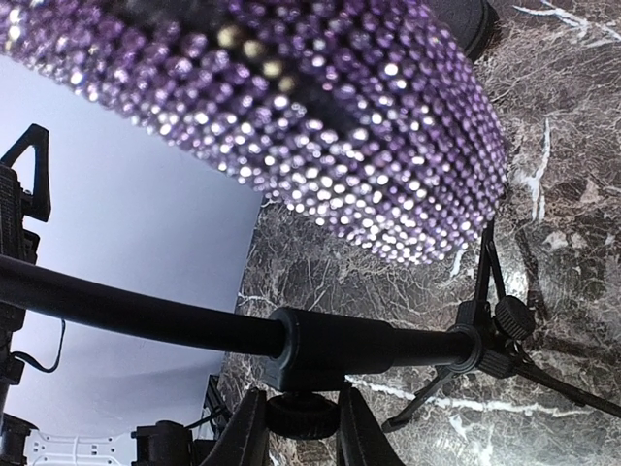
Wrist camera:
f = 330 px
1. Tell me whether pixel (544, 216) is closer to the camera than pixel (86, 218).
yes
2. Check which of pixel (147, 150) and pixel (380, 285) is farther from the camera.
Probably pixel (147, 150).
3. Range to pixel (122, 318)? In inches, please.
Roughly 2.6 in.
